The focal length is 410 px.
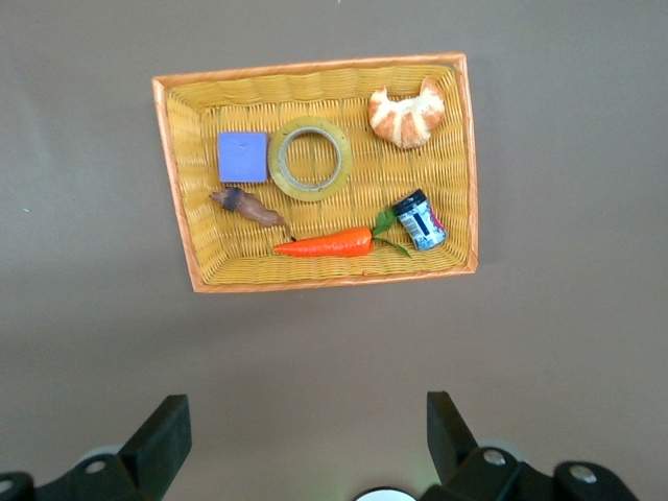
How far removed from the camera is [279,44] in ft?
1.817

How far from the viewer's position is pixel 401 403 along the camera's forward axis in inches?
25.88

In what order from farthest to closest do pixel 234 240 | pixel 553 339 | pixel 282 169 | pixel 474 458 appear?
pixel 553 339, pixel 234 240, pixel 282 169, pixel 474 458

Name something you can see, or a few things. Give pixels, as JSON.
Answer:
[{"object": "yellowish translucent ring-shaped tape roll", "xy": [310, 160]}]

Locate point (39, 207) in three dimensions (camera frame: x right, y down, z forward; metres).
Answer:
(-0.441, -0.067, 0.594)

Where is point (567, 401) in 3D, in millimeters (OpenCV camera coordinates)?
(381, 246, 660)

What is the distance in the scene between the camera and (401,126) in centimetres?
52.6

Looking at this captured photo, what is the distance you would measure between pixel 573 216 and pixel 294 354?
0.475 m

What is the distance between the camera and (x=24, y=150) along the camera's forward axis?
57.8 centimetres

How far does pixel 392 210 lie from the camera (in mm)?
576

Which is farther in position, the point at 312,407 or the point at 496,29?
the point at 312,407

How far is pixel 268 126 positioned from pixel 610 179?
50.4cm

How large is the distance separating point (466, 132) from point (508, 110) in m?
0.104

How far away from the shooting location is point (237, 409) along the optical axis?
657mm

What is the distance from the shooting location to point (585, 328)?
2.086ft

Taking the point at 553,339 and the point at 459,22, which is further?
the point at 553,339

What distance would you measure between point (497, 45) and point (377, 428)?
60.9 centimetres

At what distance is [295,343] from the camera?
0.636m
